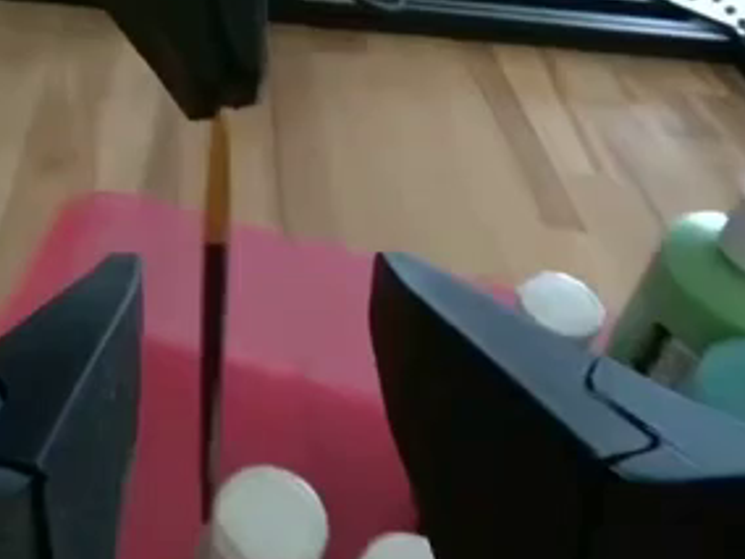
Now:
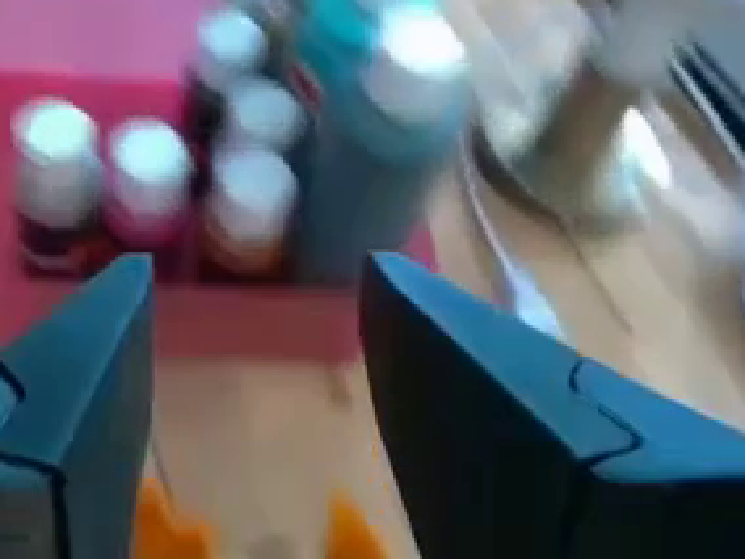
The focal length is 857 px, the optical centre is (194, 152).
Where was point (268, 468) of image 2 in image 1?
out of view
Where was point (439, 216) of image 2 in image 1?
out of view
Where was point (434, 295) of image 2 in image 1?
on the gripper
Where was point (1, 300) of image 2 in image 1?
out of view
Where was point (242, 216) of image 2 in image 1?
out of view
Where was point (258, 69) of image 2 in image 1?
hidden
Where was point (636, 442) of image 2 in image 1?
on the gripper
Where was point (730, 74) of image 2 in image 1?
out of view
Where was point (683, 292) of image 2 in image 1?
out of view
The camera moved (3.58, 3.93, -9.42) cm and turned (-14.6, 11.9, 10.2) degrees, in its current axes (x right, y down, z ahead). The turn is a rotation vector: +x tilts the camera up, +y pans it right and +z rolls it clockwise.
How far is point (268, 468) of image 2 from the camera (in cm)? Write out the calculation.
Match in image 1: out of view, so can't triangulate
Depth ≈ 34.0 cm
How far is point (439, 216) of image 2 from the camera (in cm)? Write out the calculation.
Match in image 1: out of view, so can't triangulate
Depth ≈ 43.2 cm
